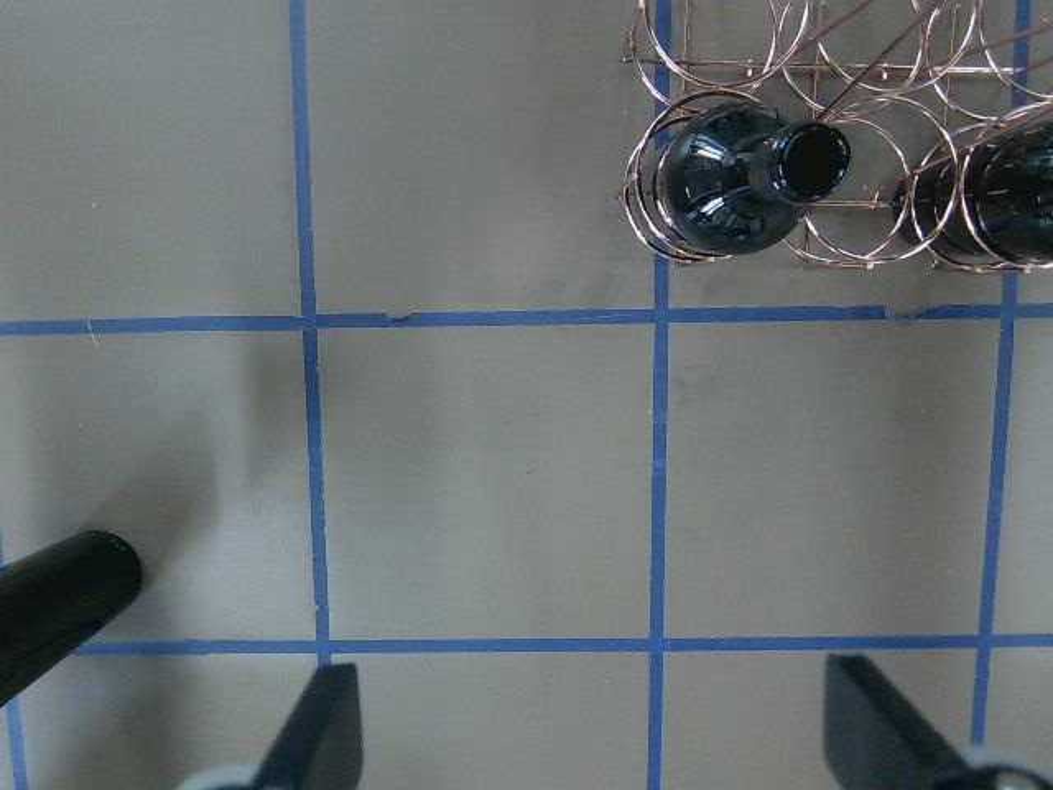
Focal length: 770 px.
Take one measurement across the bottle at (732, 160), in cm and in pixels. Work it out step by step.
Real size: about 7.0 cm
Edges: (693, 119), (795, 226)
Apparent size = sqrt((795 - 693)^2 + (226 - 119)^2) = 148 px
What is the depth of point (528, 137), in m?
0.517
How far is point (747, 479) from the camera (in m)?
0.545
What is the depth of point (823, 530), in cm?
54.8
